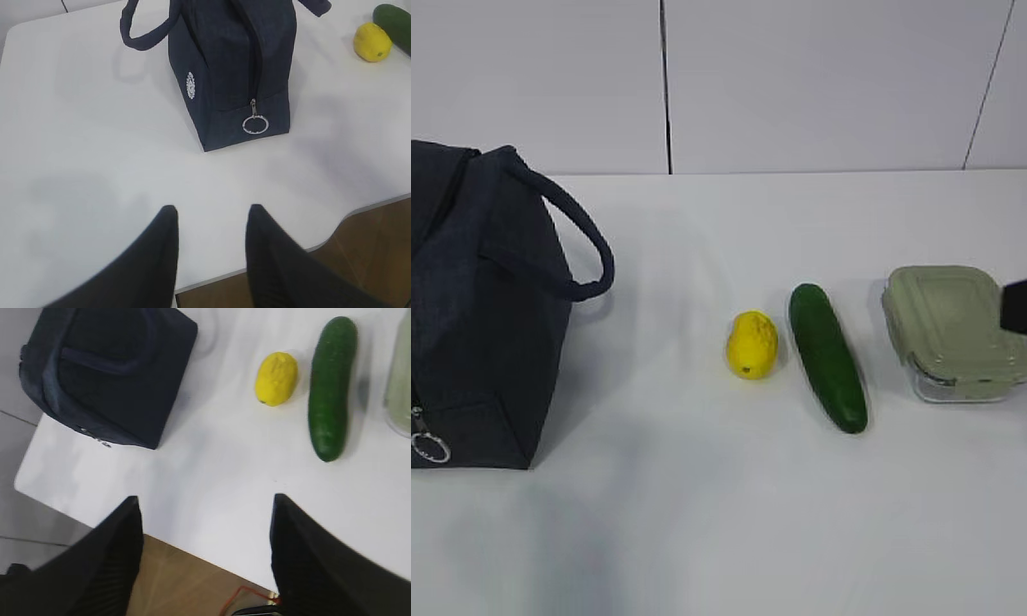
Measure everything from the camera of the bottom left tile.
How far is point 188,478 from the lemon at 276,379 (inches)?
Measured point to point, point 188,478 and the lemon at 276,379 are 7.2 in apart.

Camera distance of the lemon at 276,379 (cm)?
Looking through the camera, the lemon at 276,379 is about 37.6 cm away.

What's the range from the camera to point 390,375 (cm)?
Measured from the camera, point 390,375 is 28.8 cm away.

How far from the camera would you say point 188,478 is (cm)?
Along the camera's viewing axis, point 188,478 is 45.1 cm out.

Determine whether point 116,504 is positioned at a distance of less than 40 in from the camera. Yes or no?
Yes.

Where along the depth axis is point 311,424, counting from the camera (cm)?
Seen from the camera, point 311,424 lies at a depth of 34.3 cm.

